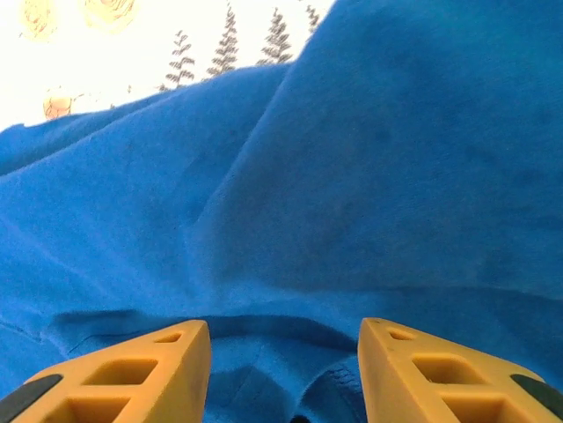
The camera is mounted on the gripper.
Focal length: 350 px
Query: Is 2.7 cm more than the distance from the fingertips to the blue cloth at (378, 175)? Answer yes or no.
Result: no
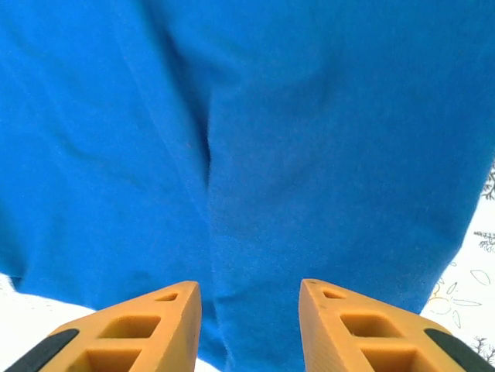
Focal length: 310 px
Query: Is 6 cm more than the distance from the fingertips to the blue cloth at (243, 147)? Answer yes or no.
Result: no
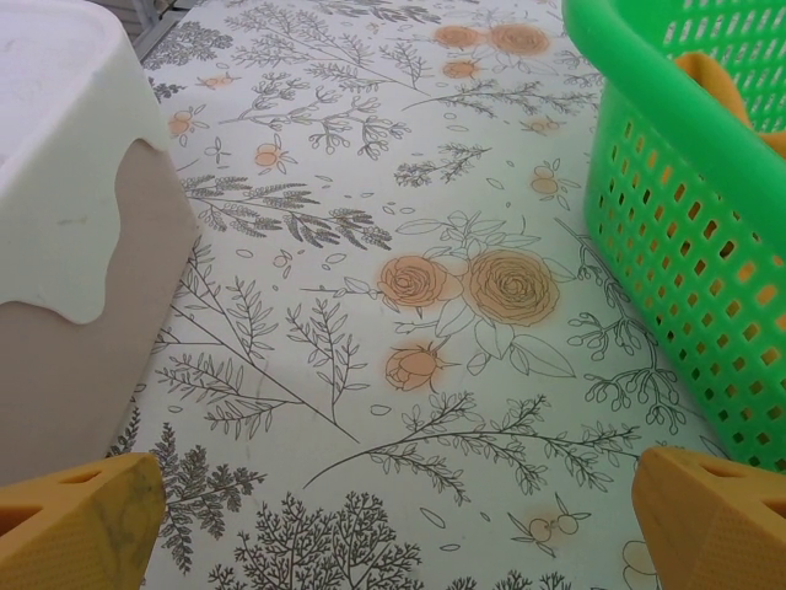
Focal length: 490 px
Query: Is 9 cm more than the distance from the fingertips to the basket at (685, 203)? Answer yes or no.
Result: no
